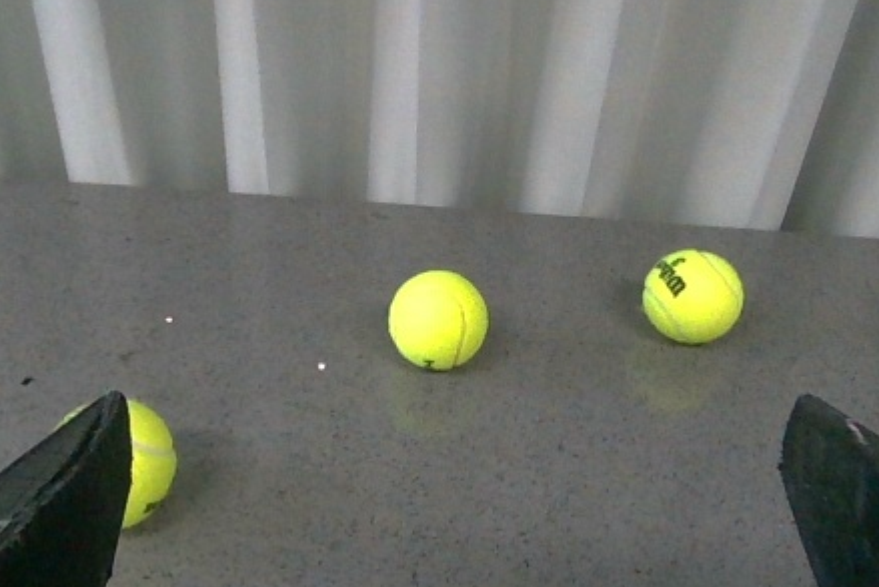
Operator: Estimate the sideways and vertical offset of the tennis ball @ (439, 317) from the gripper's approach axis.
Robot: 3.2 centimeters right, then 22.4 centimeters down
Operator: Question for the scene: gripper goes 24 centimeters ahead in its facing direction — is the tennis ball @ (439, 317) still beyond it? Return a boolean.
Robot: true
